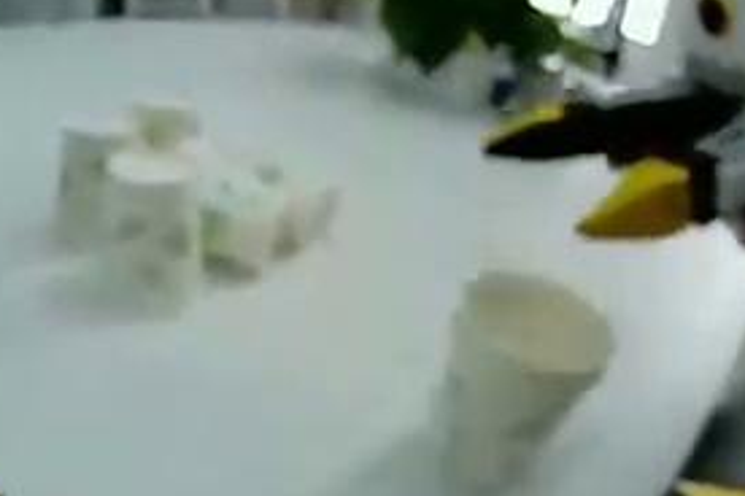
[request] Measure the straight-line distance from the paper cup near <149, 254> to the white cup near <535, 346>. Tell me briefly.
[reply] 0.204 metres
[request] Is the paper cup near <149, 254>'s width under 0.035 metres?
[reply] No.
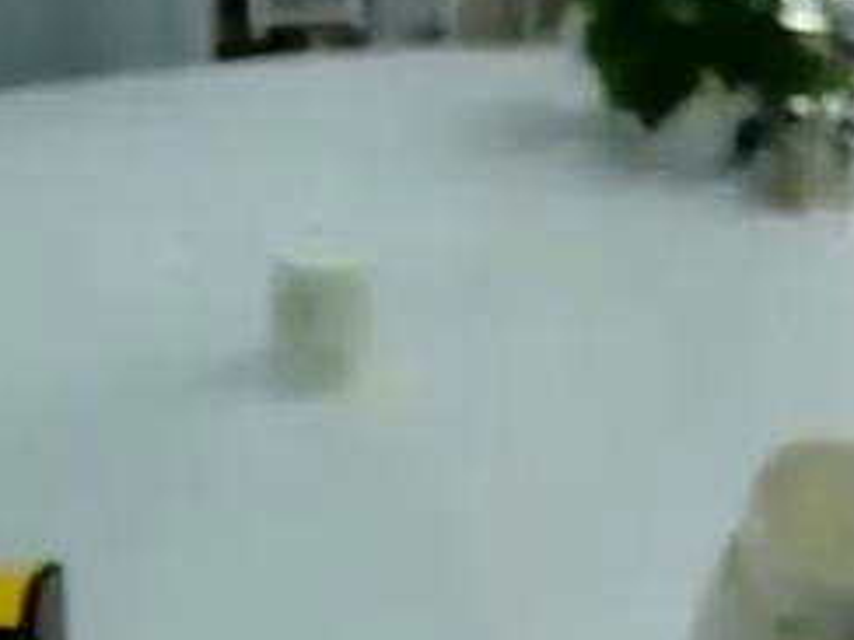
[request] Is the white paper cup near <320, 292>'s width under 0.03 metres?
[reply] No.
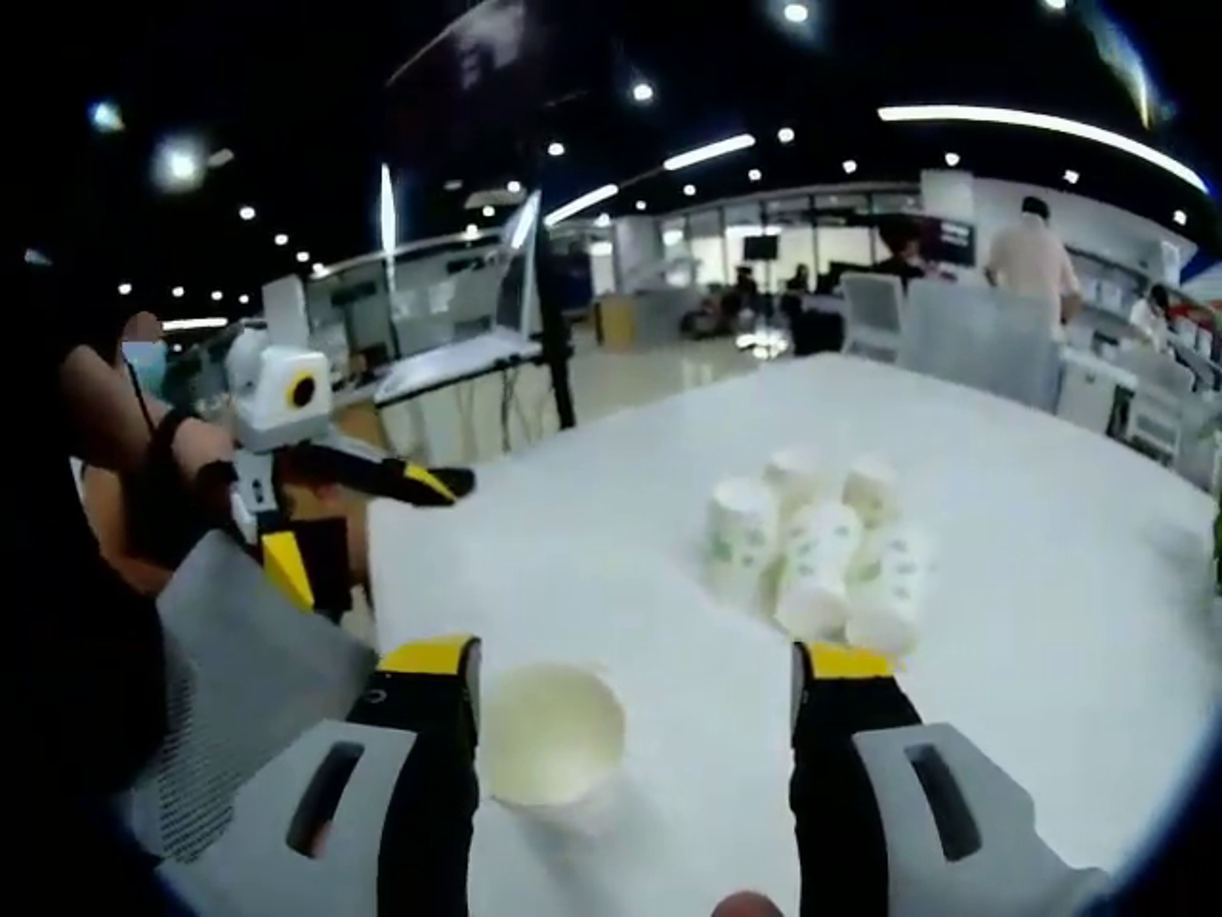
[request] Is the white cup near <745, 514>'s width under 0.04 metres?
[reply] No.
